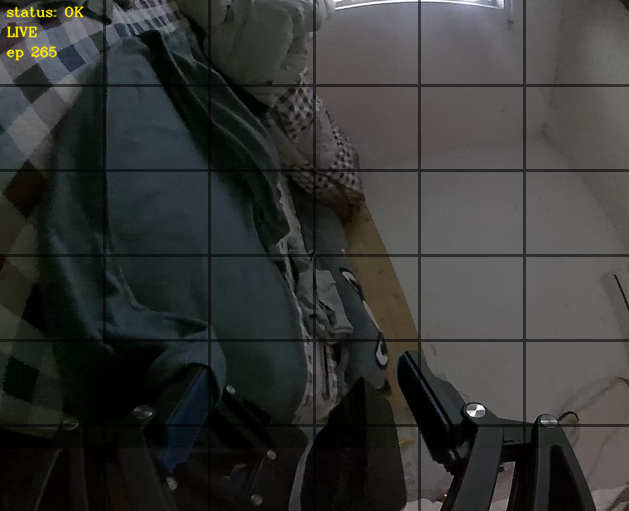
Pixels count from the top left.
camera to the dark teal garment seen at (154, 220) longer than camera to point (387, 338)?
Nope.
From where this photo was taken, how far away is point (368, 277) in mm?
About 1430 millimetres.
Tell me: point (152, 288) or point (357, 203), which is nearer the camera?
Pretty sure it's point (152, 288).
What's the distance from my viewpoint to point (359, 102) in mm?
Around 1463 millimetres.
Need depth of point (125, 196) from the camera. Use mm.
Looks like 166 millimetres.
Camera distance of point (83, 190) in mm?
122 millimetres, roughly.
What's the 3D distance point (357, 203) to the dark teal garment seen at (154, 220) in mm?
My estimate is 1387 millimetres.
